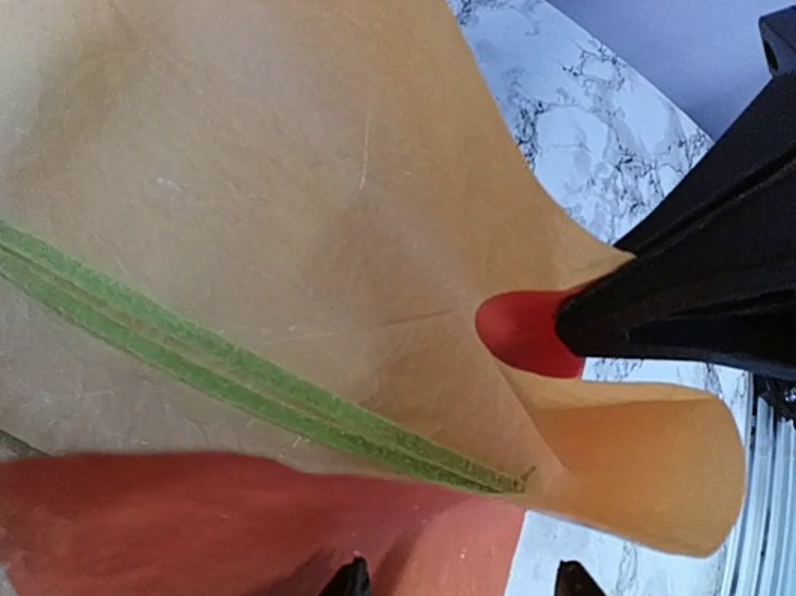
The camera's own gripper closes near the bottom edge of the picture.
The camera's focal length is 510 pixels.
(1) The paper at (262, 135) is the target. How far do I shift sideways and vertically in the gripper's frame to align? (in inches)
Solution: 3 in left, 3 in up
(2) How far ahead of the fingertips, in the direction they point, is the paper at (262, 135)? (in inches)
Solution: 6 in
